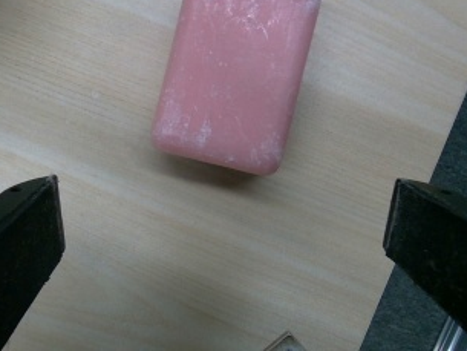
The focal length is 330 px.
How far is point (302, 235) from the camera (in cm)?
15.7
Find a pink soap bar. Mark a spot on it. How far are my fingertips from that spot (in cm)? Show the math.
Where the fingertips would meet: at (220, 186), depth ≈ 11.2 cm
Pink soap bar: at (247, 22), depth ≈ 12.4 cm
Ahead = object depth - fingertip depth = 12.4 - 11.2 = 1.2 cm
Right of the fingertips ≈ 1.1 cm
Down from the fingertips ≈ -6.0 cm
Total distance = √(ahead² + right² + down²) = √(1.2² + 1.1² + (-6.0)²) = 6.2 cm
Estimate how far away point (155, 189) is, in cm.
15.7
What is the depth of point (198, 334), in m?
0.160
